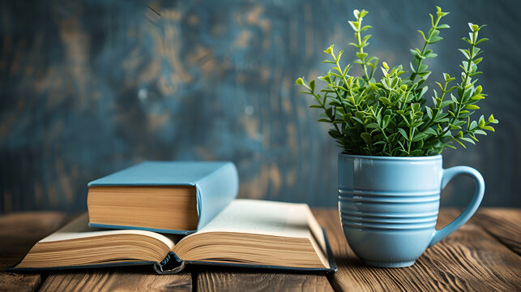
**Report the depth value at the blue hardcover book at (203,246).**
Roughly 59.5 cm.

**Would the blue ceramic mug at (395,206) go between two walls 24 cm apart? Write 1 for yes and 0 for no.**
1

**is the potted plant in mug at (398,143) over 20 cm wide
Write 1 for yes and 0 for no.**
0

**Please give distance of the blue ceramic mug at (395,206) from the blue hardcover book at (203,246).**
The distance is about 16.5 cm.

